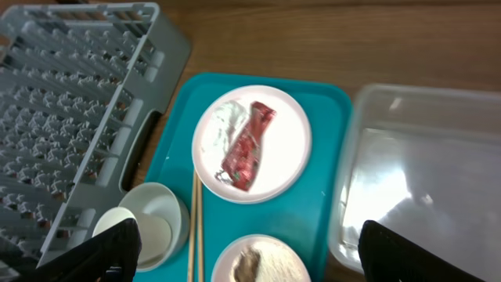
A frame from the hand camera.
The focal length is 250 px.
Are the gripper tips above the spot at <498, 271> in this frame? Yes.
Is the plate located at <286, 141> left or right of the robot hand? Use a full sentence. Measured against the claw, the plate located at <286, 141> lies right.
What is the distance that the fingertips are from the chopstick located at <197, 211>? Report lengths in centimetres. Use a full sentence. The gap from the gripper tips to the chopstick located at <197, 211> is around 31.4 centimeters.
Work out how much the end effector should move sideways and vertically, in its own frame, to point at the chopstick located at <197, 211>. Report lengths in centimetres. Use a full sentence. The alignment correction needed for the chopstick located at <197, 211> in the gripper's frame is 8.0 centimeters left and 19.0 centimeters down.
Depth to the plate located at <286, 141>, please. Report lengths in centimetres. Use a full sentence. In camera coordinates, the plate located at <286, 141> has a depth of 37.5 centimeters.
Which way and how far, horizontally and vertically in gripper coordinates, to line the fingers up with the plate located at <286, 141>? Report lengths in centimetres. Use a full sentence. To center the plate located at <286, 141> on the tool axis, the gripper moves 5.4 centimeters right and 8.7 centimeters down.
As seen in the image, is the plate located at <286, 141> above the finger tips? Yes.
